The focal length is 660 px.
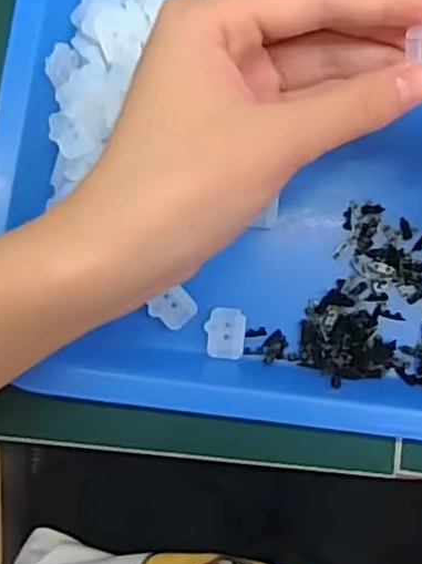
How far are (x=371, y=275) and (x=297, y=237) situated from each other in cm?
3.7

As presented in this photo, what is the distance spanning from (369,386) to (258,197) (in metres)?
0.12

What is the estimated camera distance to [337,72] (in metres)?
0.23

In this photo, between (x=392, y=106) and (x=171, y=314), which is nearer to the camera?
(x=392, y=106)

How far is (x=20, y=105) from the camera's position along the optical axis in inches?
10.64

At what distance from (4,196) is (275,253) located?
11.3cm

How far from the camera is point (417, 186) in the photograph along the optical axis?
291 millimetres

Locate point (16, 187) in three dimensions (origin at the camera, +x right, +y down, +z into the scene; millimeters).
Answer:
(-77, -38, 270)

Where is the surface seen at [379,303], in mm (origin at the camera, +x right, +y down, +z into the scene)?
(75, 9, 290)

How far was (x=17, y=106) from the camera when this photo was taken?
0.885 ft

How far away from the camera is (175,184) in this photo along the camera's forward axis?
18.9 centimetres

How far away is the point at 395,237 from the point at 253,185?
11.9 cm

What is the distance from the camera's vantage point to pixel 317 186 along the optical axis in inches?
11.43

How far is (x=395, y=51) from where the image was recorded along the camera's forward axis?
0.702ft

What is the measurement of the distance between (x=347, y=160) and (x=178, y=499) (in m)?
0.33

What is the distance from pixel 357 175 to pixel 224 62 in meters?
0.11

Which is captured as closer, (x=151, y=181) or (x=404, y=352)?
(x=151, y=181)

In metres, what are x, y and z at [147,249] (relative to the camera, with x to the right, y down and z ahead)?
(-0.018, -0.010, 0.192)

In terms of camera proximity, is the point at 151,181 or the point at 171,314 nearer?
the point at 151,181

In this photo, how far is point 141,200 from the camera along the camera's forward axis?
19.0 centimetres

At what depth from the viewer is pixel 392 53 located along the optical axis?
0.704 ft
